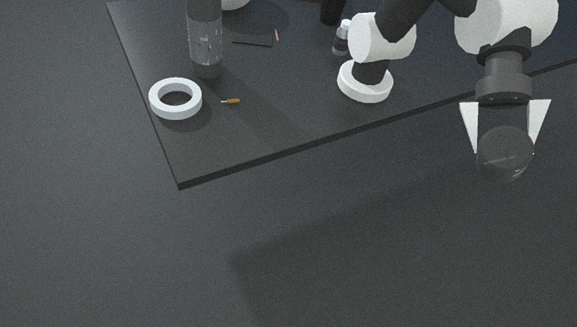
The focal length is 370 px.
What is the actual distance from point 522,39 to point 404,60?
0.48 meters

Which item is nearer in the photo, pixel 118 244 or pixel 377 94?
pixel 377 94

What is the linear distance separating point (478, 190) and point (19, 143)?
1897mm

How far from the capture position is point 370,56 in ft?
2.68

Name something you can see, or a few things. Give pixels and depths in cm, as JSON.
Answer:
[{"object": "jar", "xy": [503, 154], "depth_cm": 53.7}, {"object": "bottle", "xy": [341, 39], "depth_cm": 98.9}]

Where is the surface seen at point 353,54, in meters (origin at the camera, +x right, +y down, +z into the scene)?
(0.152, -0.254, 0.867)

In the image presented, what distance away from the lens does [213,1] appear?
761 mm

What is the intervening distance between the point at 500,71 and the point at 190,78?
0.65 metres

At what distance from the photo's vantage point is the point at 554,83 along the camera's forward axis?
86.17 inches

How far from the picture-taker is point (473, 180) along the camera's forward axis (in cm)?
163.6

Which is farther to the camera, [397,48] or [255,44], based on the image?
[255,44]

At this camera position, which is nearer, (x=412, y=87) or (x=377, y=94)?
(x=377, y=94)

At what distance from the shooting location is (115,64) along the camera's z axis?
1.81 metres

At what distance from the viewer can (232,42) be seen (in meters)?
1.00

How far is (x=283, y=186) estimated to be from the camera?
1490mm

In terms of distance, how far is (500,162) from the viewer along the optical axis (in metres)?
0.54

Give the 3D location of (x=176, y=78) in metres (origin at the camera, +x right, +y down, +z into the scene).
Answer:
(-0.257, -0.195, 0.852)

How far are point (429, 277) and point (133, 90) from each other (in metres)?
1.48
